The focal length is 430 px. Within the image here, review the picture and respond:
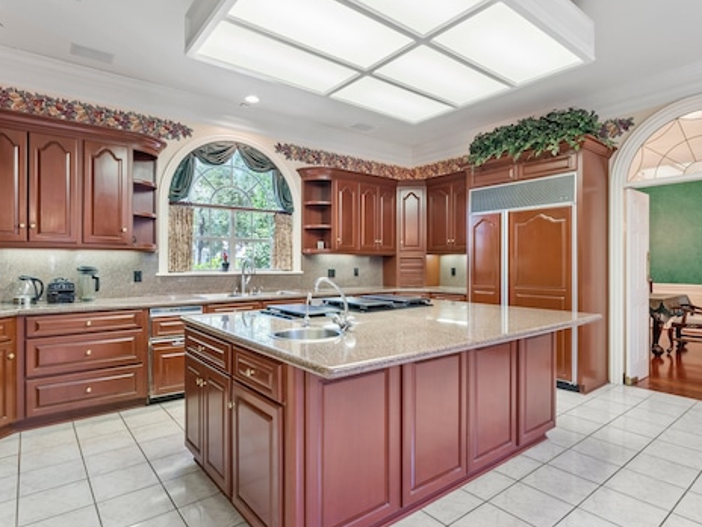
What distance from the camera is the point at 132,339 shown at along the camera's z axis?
371cm

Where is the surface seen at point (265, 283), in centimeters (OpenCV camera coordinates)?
(-100, 24, 510)

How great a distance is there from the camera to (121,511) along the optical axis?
2.26 meters

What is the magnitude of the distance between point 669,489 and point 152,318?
12.7 feet

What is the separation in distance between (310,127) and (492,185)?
2345 mm

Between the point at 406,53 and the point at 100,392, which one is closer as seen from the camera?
the point at 406,53

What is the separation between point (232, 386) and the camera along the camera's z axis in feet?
7.07

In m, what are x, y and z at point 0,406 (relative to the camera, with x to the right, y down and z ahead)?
(-2.50, 1.02, 3.15)

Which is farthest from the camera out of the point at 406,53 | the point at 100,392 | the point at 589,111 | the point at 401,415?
the point at 589,111

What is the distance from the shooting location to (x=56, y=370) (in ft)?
11.1

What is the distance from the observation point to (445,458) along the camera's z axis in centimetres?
233

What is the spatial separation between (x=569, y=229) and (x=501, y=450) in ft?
7.83

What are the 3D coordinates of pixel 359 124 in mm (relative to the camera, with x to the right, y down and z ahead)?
(113, -1772, 5436)

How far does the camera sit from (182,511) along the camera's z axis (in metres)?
2.25

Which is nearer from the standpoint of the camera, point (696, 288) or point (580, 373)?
point (580, 373)

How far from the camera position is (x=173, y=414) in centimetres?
365

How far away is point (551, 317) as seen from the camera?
9.30 feet

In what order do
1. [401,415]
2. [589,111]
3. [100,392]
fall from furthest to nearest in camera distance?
[589,111], [100,392], [401,415]

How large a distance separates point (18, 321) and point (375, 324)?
2.72 meters

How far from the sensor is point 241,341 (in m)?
2.03

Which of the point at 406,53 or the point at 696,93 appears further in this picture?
the point at 696,93

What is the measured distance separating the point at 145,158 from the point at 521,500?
13.9 ft

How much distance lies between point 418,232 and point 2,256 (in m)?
4.61
